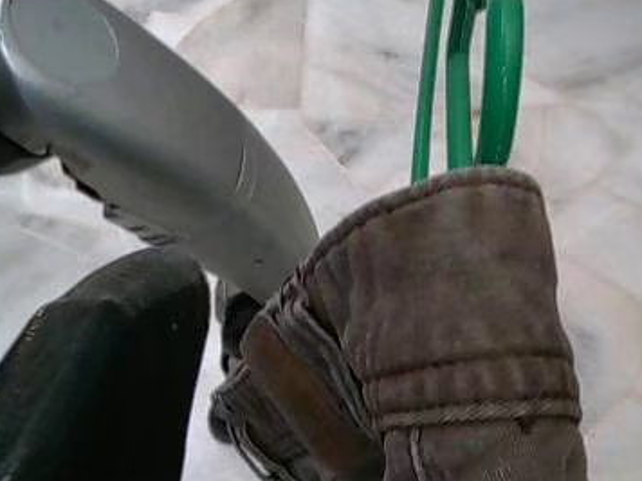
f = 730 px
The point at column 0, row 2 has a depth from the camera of 337 mm.
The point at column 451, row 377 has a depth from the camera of 97 mm.
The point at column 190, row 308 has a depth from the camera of 91 mm.
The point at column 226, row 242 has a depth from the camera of 450 mm.
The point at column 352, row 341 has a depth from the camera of 111 mm.
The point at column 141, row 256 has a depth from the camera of 99 mm.
